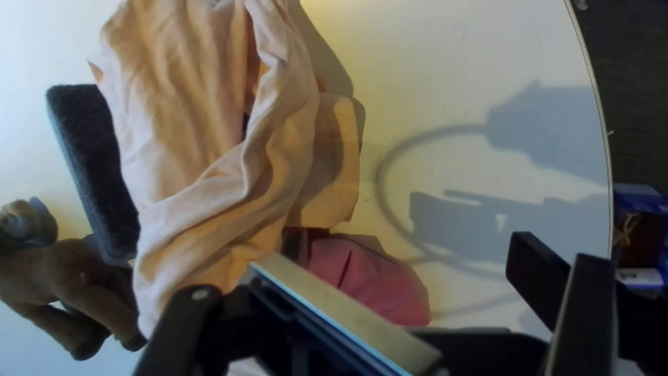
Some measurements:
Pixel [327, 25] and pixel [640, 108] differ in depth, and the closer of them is pixel [327, 25].
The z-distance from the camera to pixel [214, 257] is 24.5 centimeters.
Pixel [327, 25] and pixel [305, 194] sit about 11.7 centimeters from each other.
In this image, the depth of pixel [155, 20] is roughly 21.8 centimeters.
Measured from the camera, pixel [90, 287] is 35.0 centimeters away.
